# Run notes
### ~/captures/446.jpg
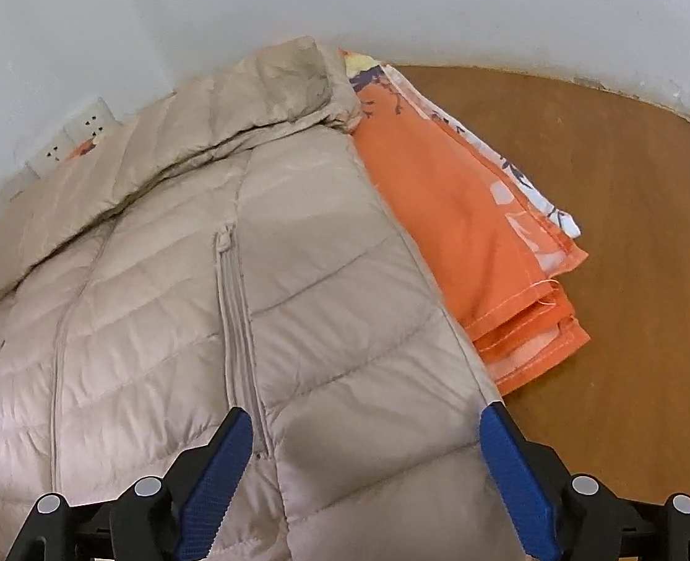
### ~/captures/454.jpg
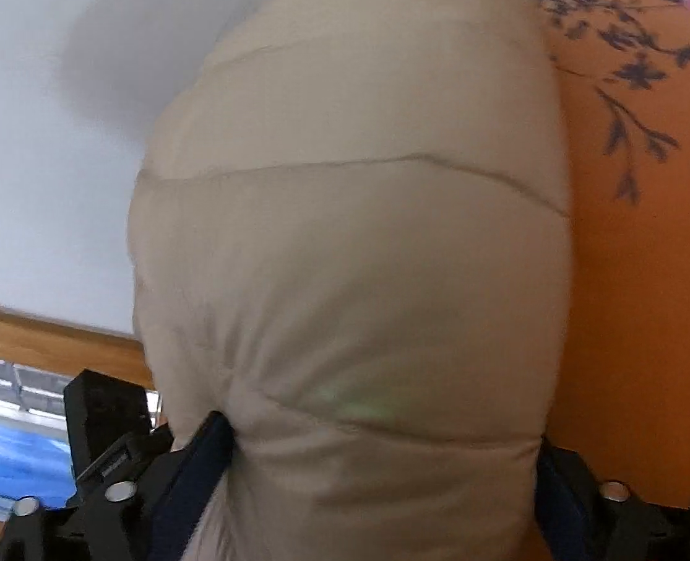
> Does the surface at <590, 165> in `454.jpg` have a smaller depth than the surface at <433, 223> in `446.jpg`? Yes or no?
yes
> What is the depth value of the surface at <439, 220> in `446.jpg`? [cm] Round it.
about 20 centimeters
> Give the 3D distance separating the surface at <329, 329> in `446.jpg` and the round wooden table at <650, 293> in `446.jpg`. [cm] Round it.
about 18 centimeters
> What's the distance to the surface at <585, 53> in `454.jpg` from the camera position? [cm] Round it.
about 13 centimeters
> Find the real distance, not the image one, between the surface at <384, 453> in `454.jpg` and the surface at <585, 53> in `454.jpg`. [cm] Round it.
about 19 centimeters
